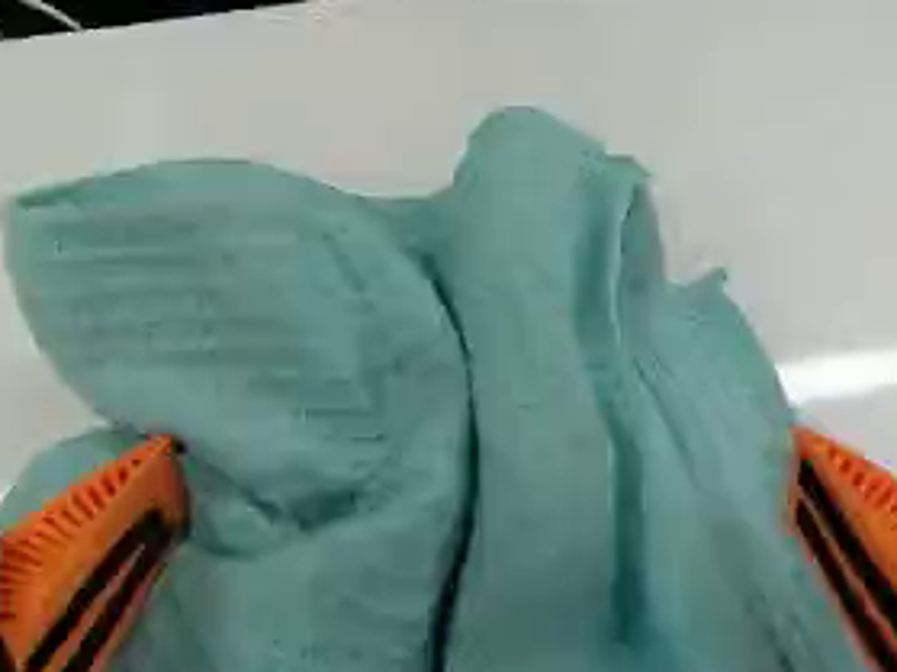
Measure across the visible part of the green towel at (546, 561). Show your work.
Actual span ≈ 14.5 cm
Endpoints: (127, 648), (779, 513)
Span in the image = √((779 - 127)² + (648 - 513)²) = 666 px
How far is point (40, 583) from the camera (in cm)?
12.7
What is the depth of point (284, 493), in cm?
16.8
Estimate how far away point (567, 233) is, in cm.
20.3
